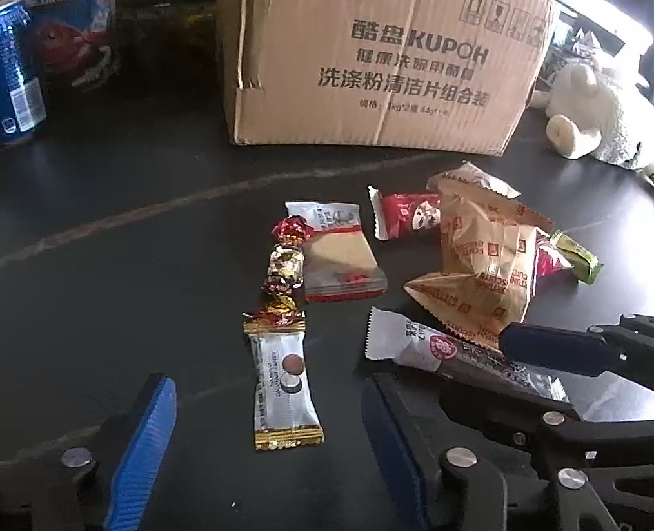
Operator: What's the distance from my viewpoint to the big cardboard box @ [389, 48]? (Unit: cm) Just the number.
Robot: 21.8
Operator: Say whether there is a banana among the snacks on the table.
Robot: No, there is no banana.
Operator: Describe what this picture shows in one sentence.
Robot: Several wrapped snacks and candies lie on a dark, veined surface between black-and-blue gripper fingers, with a cardboard box, a can and a white plush toy behind them.
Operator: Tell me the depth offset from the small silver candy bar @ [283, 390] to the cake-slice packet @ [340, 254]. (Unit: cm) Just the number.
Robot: 5.2
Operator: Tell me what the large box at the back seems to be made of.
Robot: It seems to be made of brown cardboard.
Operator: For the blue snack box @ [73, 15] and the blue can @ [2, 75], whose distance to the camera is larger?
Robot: blue snack box
